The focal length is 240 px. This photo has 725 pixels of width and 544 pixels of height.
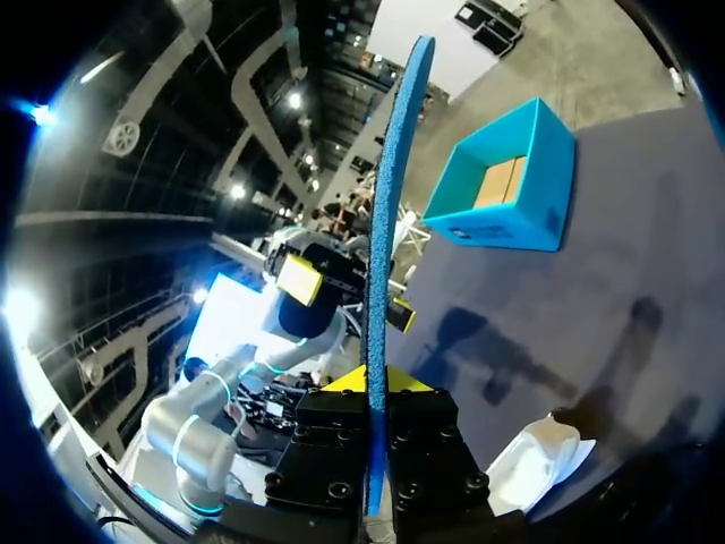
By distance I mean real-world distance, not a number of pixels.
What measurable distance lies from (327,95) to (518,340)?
887.3 centimetres

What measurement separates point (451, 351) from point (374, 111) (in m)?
7.868

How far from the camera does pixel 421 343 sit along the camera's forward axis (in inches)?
25.48

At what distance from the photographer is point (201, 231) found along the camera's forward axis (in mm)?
5097

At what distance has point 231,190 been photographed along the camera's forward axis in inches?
217.88

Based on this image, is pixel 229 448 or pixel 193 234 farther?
pixel 193 234

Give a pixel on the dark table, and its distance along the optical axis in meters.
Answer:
[568, 330], 0.272 meters

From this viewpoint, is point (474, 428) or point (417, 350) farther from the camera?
point (417, 350)

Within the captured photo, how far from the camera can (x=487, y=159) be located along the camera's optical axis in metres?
0.624

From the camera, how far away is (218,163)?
4.557 metres

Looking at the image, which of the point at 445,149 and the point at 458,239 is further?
the point at 445,149

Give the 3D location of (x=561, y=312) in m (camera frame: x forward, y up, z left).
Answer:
(0.296, -0.054, -0.292)

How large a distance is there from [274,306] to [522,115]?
0.613m

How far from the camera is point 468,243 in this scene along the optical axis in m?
0.606

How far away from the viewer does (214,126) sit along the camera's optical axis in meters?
3.720

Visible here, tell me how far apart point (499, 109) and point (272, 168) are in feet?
22.063

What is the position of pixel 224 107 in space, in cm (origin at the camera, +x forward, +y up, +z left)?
(359.7, 400.6, 358.7)

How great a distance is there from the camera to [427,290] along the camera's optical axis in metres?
0.750
